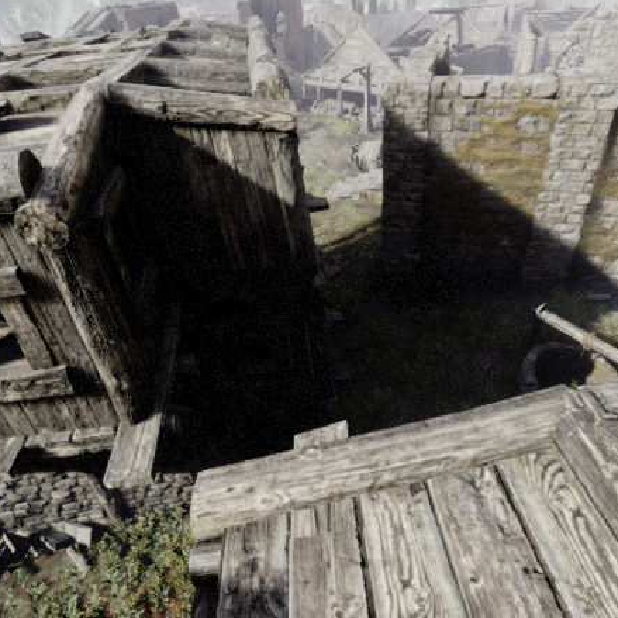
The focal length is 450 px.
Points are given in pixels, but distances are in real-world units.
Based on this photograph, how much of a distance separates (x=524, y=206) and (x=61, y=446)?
13.9 m

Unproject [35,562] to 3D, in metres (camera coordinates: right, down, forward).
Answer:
(-5.46, 5.01, 9.26)

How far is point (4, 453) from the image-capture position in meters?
4.97

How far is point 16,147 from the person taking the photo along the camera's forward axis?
4578mm

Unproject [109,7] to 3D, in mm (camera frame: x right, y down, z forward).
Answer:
(-20785, -31409, 44417)

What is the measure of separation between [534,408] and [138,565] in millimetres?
8838

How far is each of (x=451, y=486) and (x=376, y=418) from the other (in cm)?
916

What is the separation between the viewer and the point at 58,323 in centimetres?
433

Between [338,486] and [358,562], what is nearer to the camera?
[358,562]

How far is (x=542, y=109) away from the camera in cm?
1216

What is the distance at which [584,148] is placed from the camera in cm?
1222

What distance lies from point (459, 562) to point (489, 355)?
11.8 metres

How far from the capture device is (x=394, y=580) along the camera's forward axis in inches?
92.9

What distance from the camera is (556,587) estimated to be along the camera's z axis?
2172 millimetres

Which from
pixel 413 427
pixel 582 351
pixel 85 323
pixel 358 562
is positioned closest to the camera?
pixel 358 562

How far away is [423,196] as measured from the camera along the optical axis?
14.8 metres

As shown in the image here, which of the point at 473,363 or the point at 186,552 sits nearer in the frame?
the point at 186,552

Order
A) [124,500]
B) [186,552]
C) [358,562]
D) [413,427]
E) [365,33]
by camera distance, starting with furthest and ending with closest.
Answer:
[365,33], [124,500], [186,552], [413,427], [358,562]

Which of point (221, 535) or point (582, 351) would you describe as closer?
point (221, 535)

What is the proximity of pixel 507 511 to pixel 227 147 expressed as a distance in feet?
16.8

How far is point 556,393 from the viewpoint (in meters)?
2.78

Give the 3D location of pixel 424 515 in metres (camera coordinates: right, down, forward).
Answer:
(0.64, 1.13, 2.59)

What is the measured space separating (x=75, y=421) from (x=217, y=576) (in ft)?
10.3
